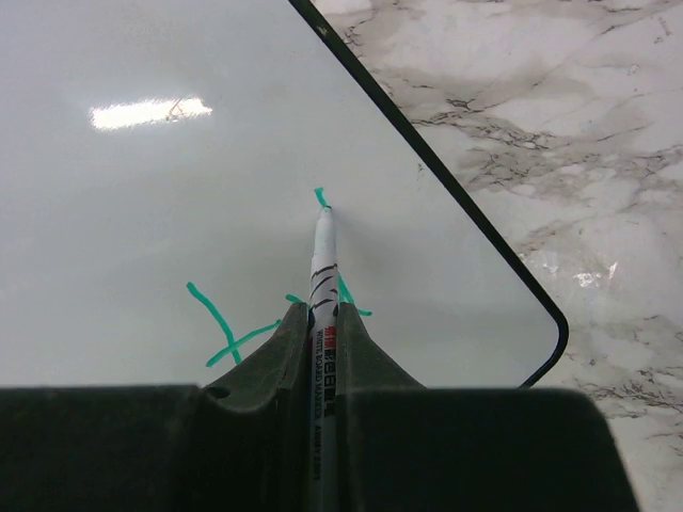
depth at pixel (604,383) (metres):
0.25
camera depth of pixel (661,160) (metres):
0.25
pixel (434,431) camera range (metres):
0.03
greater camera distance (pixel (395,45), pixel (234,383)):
pixel (395,45)
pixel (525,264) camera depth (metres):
0.26
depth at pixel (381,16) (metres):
0.30
